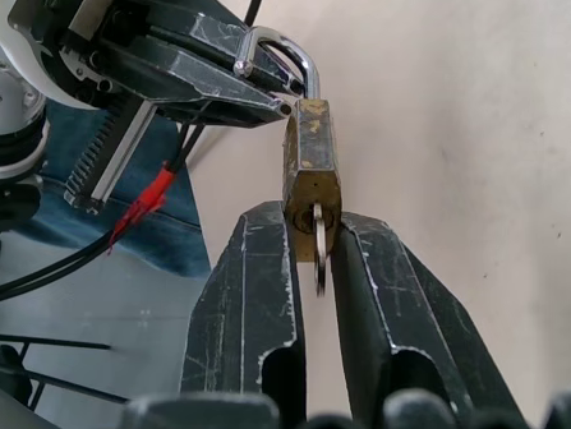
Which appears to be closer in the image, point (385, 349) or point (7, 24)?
point (385, 349)

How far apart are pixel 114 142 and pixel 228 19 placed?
0.183 ft

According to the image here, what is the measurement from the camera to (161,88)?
147 millimetres

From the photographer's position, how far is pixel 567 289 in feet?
0.49

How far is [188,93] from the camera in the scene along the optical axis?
0.453ft

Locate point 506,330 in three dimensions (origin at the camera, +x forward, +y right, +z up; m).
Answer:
(0.159, 0.068, -0.036)

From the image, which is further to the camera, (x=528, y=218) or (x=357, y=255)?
(x=528, y=218)

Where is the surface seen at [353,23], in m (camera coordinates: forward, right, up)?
(0.270, 0.036, 0.103)

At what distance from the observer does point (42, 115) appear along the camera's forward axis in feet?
0.94

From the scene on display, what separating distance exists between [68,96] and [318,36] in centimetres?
16.5

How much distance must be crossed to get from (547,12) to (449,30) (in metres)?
0.04

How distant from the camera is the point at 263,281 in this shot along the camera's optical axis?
70 mm

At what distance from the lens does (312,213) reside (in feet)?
0.31

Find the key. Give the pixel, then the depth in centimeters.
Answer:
[319,262], 9.1 centimeters

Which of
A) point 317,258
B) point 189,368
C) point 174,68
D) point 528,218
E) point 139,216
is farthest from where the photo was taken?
point 139,216

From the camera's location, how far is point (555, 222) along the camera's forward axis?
16.0cm

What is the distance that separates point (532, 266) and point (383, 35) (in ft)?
0.46

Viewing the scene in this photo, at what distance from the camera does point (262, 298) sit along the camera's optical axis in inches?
2.63
